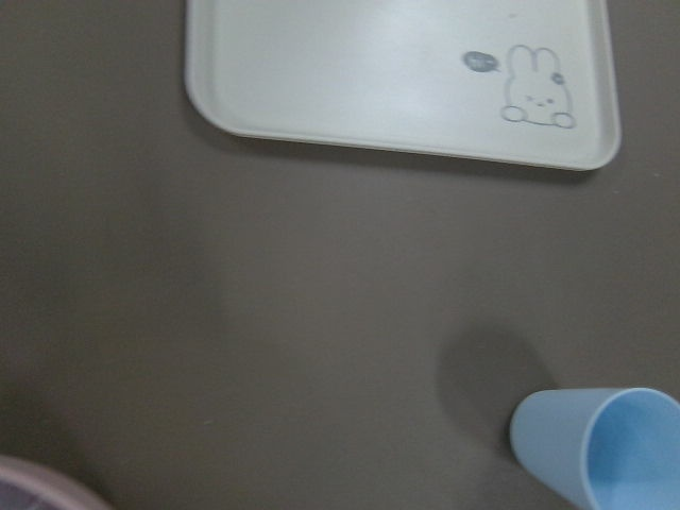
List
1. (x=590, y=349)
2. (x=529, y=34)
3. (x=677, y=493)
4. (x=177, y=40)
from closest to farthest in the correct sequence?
(x=677, y=493), (x=177, y=40), (x=590, y=349), (x=529, y=34)

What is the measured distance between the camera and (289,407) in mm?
296

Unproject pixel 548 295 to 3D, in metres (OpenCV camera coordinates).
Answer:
(0.145, 0.027, 0.345)

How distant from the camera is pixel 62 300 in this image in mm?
278

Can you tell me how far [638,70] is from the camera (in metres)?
0.392

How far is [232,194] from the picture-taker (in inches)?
12.09

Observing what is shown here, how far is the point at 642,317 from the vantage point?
0.359m

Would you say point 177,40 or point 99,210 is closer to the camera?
point 99,210

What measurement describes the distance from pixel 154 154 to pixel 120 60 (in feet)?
0.209

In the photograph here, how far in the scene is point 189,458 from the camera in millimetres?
280

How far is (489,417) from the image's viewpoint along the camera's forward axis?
1.057ft

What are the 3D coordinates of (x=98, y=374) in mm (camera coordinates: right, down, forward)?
(-135, 65, 276)

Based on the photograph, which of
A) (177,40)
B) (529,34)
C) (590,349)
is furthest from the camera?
(529,34)

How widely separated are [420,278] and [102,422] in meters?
0.207

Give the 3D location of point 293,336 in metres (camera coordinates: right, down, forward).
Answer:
(-0.029, 0.048, 0.303)

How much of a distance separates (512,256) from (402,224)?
0.271ft

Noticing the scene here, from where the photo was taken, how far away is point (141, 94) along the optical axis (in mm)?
304

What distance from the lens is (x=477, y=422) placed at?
1.050ft

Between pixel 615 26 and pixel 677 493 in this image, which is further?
pixel 615 26

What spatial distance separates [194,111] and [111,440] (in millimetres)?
200

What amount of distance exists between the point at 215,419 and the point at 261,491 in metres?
0.050

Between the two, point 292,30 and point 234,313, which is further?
point 292,30

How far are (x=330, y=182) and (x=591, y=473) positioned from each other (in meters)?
0.247
